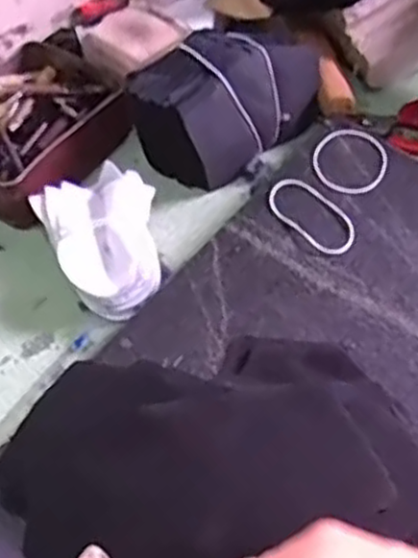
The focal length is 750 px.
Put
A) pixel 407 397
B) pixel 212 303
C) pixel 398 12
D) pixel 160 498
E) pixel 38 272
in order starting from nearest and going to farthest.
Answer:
pixel 160 498
pixel 407 397
pixel 212 303
pixel 38 272
pixel 398 12

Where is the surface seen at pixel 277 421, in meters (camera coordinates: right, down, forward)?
(0.032, 0.066, 0.345)

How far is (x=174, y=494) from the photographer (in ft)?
1.047

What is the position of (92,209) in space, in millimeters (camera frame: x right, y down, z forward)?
(-77, -45, 509)

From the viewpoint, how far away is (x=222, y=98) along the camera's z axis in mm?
522

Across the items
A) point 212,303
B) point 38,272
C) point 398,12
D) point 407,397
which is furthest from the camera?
point 398,12

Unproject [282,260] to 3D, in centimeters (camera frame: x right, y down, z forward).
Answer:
(4.7, -1.2, 48.3)

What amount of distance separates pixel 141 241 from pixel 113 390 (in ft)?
0.531

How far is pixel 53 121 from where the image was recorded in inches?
21.68

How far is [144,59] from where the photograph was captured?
0.545m

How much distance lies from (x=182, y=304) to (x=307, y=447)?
156 millimetres

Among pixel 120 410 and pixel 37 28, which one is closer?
pixel 120 410

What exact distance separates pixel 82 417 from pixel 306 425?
0.103 m

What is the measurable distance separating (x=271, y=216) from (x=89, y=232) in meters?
0.120

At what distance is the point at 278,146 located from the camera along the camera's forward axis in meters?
0.559

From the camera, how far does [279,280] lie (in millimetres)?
473

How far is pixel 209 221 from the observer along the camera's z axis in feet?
1.770

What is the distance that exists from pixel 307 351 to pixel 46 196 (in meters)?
0.205

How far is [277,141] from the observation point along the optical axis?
0.563 m

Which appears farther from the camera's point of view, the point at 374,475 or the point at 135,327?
the point at 135,327

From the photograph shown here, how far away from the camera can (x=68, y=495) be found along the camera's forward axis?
0.327 meters

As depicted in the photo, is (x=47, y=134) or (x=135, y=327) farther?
(x=47, y=134)

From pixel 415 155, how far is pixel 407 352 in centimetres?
19.5
